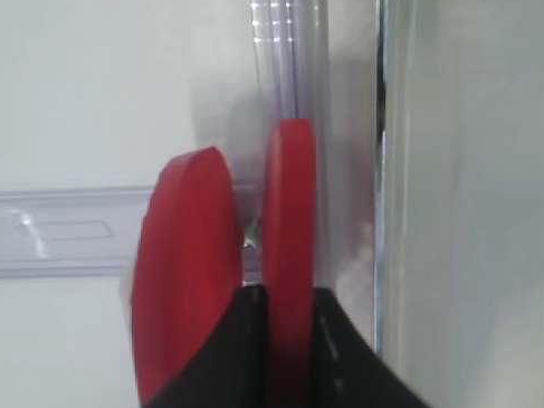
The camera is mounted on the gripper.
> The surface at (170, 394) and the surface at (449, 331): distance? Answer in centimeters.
15.2cm
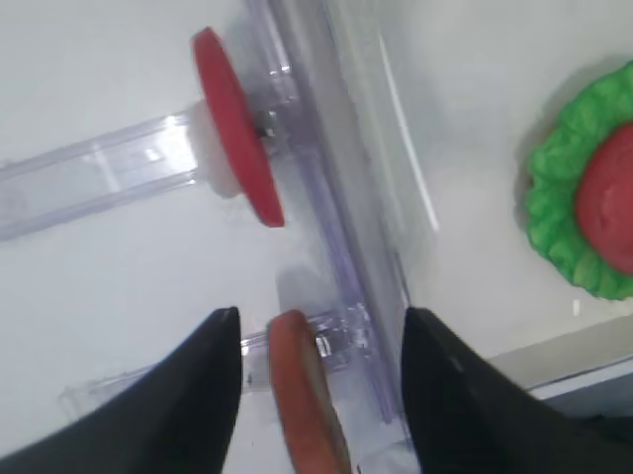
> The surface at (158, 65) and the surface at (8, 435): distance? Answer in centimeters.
22.6cm
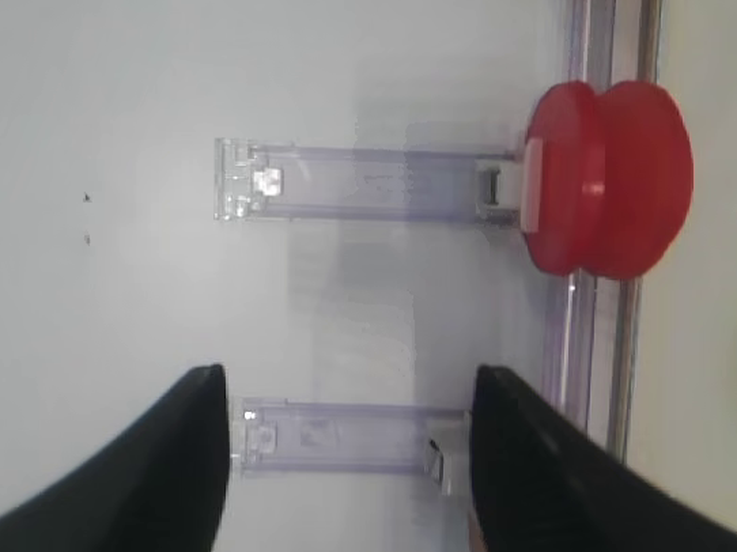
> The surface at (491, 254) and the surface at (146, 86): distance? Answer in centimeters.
18.7cm
